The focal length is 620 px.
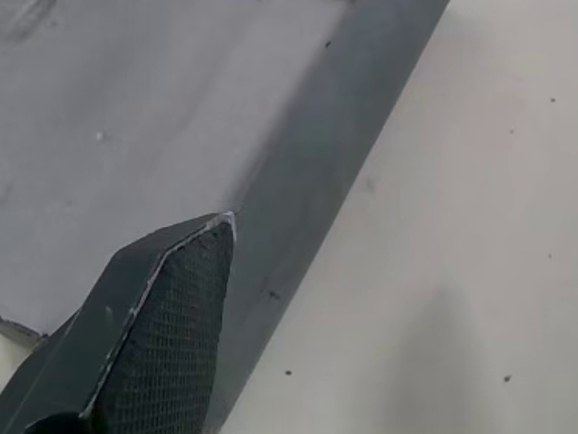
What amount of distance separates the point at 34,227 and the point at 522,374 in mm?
139

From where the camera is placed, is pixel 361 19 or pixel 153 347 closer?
pixel 153 347

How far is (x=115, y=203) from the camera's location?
0.609ft

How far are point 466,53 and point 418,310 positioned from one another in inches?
3.29

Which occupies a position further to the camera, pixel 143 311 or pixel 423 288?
pixel 423 288

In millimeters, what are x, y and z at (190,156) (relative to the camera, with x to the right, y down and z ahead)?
(-29, -18, 188)

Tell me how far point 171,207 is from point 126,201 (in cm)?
1.4

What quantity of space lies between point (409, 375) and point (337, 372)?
17 millimetres

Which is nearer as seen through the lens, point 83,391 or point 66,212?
point 83,391

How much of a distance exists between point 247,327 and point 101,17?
0.389 feet

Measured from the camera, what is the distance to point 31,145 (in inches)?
7.56

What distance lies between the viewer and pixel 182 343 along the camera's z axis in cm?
8.2

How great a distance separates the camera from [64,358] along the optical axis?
0.07 m

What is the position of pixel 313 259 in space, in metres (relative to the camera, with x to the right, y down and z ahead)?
(0.006, 0.010, 0.157)

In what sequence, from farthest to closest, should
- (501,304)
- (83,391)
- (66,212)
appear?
1. (66,212)
2. (501,304)
3. (83,391)

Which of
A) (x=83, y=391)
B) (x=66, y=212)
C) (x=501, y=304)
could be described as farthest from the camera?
(x=66, y=212)

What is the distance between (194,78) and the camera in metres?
0.20

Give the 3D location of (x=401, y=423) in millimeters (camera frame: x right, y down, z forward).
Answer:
(25, 46, 137)

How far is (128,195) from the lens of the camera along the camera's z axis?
0.19 meters

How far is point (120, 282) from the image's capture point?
0.07 metres

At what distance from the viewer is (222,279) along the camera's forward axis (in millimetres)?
101

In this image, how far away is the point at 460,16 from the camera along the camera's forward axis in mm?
189

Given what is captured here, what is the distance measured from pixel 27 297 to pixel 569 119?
15.6 cm
